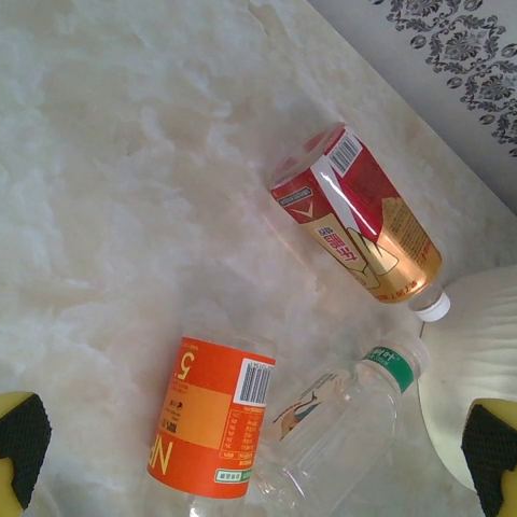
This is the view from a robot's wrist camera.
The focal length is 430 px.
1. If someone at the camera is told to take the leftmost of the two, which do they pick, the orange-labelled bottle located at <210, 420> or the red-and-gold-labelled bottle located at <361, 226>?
the orange-labelled bottle
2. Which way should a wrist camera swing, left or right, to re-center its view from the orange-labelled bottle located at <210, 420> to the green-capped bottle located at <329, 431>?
right
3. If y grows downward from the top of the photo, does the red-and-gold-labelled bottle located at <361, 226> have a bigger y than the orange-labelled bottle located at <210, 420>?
no
